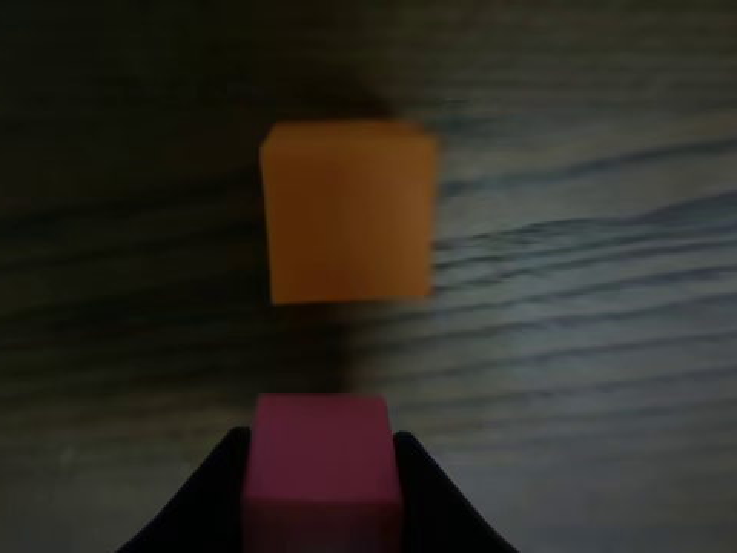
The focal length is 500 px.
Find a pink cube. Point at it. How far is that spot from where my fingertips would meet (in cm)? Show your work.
Where the fingertips would meet: pixel (315, 462), depth ≈ 9.6 cm
Pink cube: pixel (320, 500), depth ≈ 7.6 cm
Forward = object depth − fingertip depth = 7.6 − 9.6 = -2.0 cm
Right of the fingertips ≈ 0.1 cm
Down from the fingertips ≈ -0.2 cm
Total distance = √(forward² + right² + down²) = √((-2.0)² + 0.1² + (-0.2)²) = 2.0 cm
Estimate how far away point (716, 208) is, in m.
0.104
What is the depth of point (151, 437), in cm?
12.5
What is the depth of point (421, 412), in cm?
12.3
